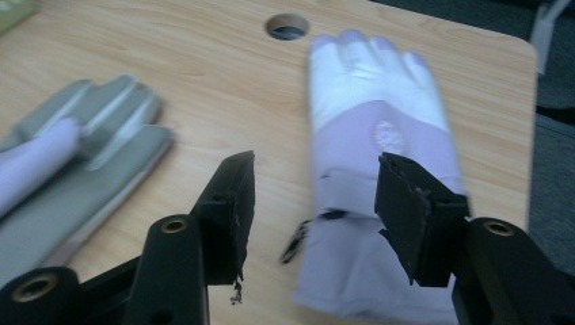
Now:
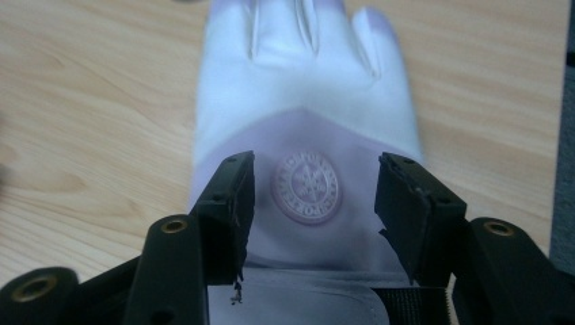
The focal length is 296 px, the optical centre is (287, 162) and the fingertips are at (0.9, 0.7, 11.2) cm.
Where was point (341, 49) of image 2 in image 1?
[400, 72]
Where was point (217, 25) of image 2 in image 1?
[320, 53]
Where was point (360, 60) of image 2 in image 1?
[411, 78]
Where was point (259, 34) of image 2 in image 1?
[351, 60]
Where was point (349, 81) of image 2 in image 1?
[407, 89]
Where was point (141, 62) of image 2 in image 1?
[258, 75]
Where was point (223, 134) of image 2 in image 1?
[336, 112]
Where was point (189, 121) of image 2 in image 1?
[296, 111]
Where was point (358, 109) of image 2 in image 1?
[413, 104]
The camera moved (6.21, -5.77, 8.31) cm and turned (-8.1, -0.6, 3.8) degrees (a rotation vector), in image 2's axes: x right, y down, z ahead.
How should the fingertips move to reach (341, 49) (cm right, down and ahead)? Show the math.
Match in image 1: (400, 72)
Lens distortion: small
Corrected for the turn = (400, 72) rotated by (8.1, 0.6, -3.8) degrees = (402, 15)
Disparity in x = 402 − 341 = 61 px
Pixels from centre = 402 − 287 = 115 px
Depth = (focal length × move right − pixels from centre × move ahead) ÷ disparity = (296 × 6.21 − 115 × 8.31) ÷ 61 = (1838.16 − 955.65) ÷ 61 = 882.51 ÷ 61 = 14.5 cm
Right of the camera = (x − centre x) × depth ÷ focal length = (341 − 287) × 14.5 ÷ 296 = 2.6 cm
Down from the camera = (y − centre y) × depth ÷ focal length = (49 − 162) × 14.5 ÷ 296 = -5.5 cm
From the fingertips = (right, down, depth) − fingertips = (2.6, -5.5, 14.5) − (0.9, 0.7, 11.2) = (1.7, -6.2, 3.3) cm
Would closing now pinch that exact spot? no
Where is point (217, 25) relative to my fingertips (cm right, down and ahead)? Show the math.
Match in image 1: (320, 53)
Lens distortion: small
Corrected for the turn = (320, 53) rotated by (8.1, 0.6, -3.8) degrees = (316, 0)
Disparity in x = 316 − 217 = 99 px
Pixels from centre = 316 − 287 = 29 px
Depth = (focal length × move right − pixels from centre × move ahead) ÷ disparity = (296 × 6.21 − 29 × 8.31) ÷ 99 = (1838.16 − 240.99) ÷ 99 = 1597.17 ÷ 99 = 16.1 cm
Right of the camera = (x − centre x) × depth ÷ focal length = (217 − 287) × 16.1 ÷ 296 = -3.8 cm
Down from the camera = (y − centre y) × depth ÷ focal length = (25 − 162) × 16.1 ÷ 296 = -7.5 cm
From the fingertips = (right, down, depth) − fingertips = (-3.8, -7.5, 16.1) − (0.9, 0.7, 11.2) = (-4.7, -8.2, 4.9) cm
Would closing now pinch that exact spot? no
